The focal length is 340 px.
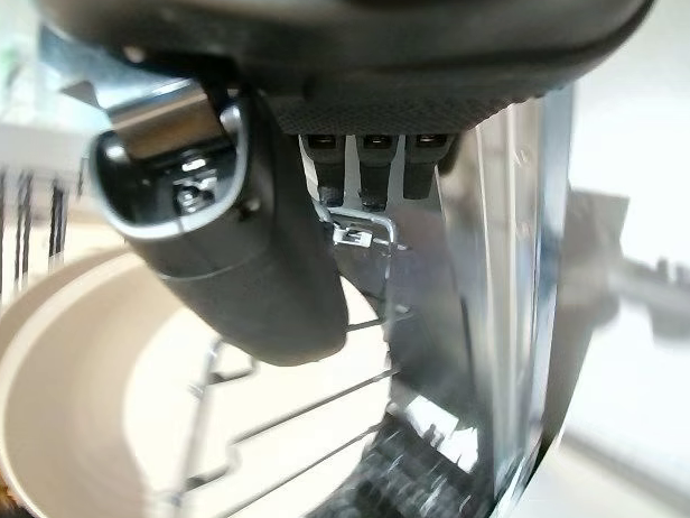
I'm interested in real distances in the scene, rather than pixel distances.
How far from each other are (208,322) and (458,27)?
0.07 meters

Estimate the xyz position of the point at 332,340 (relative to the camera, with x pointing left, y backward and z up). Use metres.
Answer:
(0.004, -0.097, -0.024)

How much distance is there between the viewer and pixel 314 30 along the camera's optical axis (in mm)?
45

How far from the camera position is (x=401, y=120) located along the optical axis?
7.5 cm

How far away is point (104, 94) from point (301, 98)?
30 mm

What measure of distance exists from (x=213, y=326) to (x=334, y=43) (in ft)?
0.21

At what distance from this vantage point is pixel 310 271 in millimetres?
75

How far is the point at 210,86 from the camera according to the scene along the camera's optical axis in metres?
0.05

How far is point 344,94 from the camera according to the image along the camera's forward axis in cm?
6.4

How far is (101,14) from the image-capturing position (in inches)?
1.64

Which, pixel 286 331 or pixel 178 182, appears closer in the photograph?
pixel 178 182

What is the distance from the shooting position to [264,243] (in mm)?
60

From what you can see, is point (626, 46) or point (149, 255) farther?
point (626, 46)

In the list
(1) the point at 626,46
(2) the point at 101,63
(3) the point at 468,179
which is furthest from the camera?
(1) the point at 626,46

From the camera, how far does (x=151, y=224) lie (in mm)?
54

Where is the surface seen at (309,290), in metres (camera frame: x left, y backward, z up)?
(0.008, -0.077, -0.007)

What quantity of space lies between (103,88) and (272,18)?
0.084 feet

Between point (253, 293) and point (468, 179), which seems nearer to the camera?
point (253, 293)

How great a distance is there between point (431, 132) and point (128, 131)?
0.197 ft

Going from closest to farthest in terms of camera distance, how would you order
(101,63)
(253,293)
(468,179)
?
1. (101,63)
2. (253,293)
3. (468,179)

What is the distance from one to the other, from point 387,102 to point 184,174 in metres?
0.04

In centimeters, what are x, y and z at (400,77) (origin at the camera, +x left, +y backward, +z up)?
(-1.0, -6.0, 3.1)

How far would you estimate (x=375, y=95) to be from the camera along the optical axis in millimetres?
66
